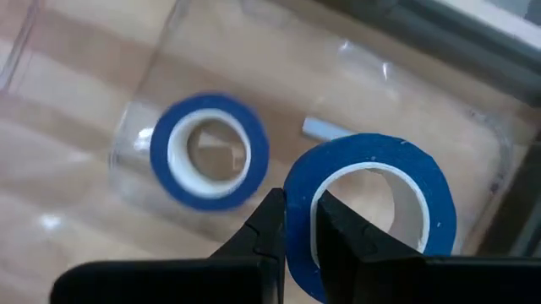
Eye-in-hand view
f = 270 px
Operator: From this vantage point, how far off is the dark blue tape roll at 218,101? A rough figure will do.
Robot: 14 centimetres
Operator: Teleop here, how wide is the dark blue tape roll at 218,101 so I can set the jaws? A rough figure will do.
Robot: 6 centimetres
